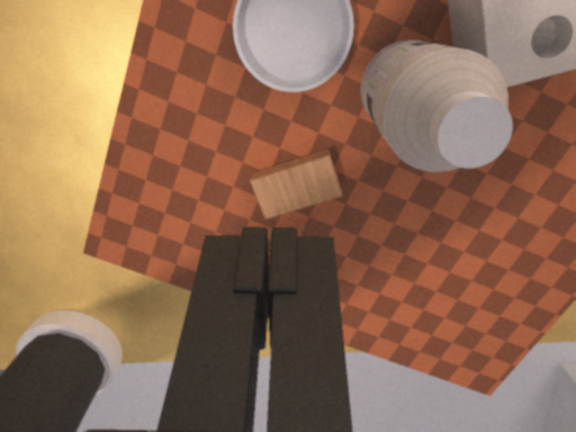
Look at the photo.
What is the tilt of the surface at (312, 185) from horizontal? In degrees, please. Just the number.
0
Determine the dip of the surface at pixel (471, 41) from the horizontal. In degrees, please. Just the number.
90
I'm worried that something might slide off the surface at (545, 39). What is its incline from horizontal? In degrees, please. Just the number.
1
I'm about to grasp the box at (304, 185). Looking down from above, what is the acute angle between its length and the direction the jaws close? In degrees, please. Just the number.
20
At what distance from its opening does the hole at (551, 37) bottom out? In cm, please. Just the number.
1.6
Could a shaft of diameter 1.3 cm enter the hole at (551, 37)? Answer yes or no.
yes
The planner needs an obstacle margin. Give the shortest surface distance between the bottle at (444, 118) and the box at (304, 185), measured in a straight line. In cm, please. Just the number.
3.7
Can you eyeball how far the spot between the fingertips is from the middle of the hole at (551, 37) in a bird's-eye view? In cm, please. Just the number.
14.9
